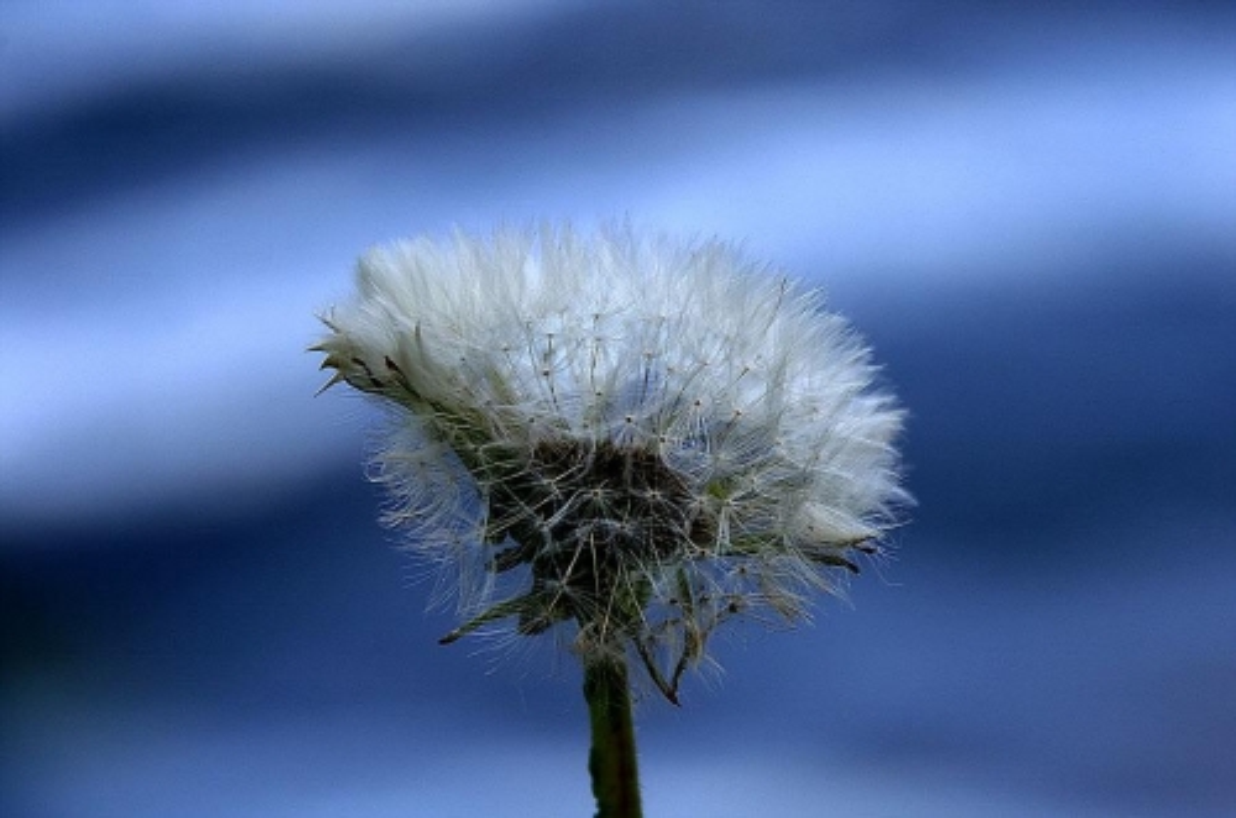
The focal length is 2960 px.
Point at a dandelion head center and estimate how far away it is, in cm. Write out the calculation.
Pixel: (592, 517)
Opposite edges: (490, 517), (705, 522)
Size in pixels = sqrt((705 - 490)**2 + (522 - 517)**2) = 215 px
Physical size ~ 1.3 cm
Distance from the camera = focal length * physical size / size in pixels = 2960 * 1.3 / 215 = 17.9 cm
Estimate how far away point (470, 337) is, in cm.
18.0
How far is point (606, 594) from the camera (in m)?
0.18
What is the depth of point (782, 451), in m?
0.18
